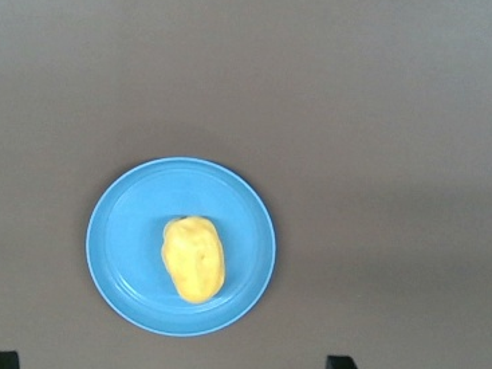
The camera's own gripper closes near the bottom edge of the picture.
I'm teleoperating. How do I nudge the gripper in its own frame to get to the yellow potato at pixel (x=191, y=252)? 0.006 metres to the left, 0.054 metres down, 0.342 metres forward
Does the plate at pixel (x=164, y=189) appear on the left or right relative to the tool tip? Left
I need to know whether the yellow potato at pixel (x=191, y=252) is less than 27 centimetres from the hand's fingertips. No
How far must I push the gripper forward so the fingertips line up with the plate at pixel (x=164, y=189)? ~0.384 metres
